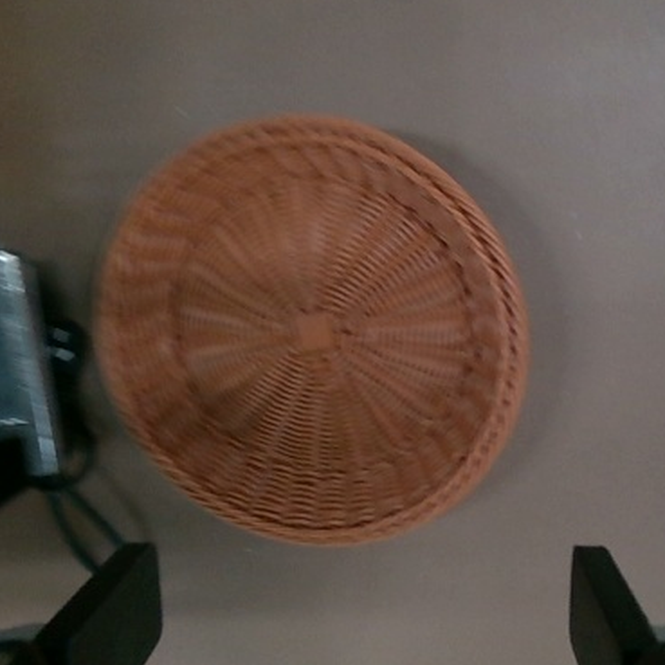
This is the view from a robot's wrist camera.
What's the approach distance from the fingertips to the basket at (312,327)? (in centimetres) about 34.8cm
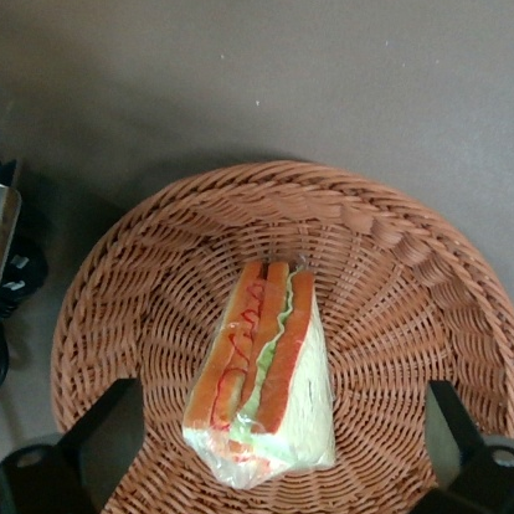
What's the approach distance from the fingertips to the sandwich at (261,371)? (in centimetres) about 6.4cm
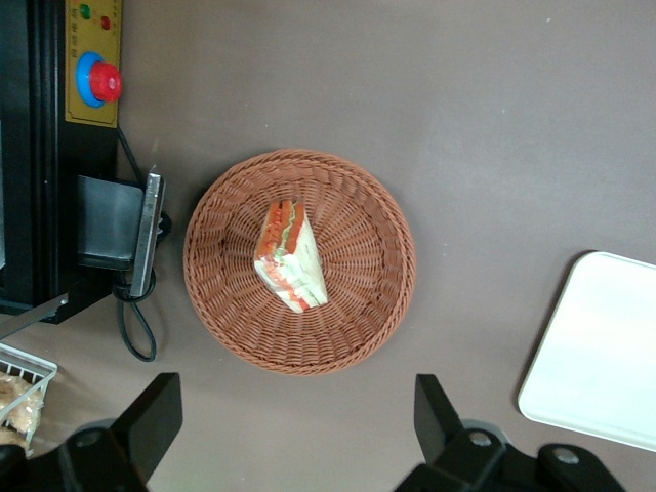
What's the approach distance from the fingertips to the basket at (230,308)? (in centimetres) about 37.8cm
